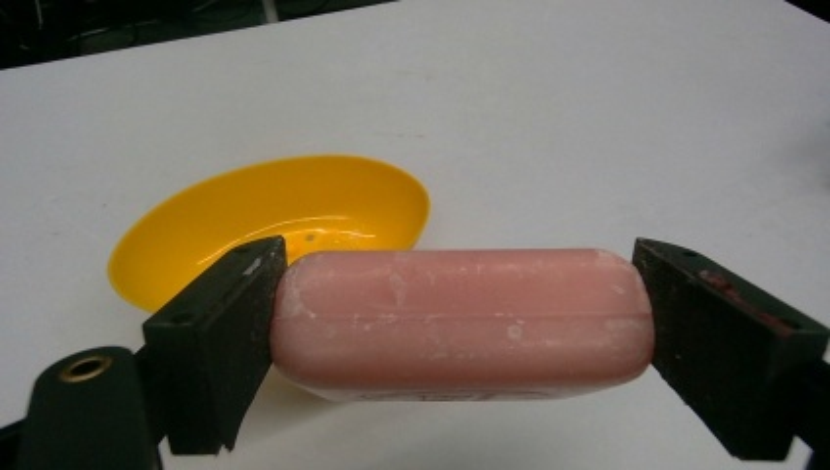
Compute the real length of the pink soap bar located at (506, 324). 71 mm.
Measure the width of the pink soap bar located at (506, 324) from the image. 28 mm.
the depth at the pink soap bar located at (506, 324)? 78 mm.
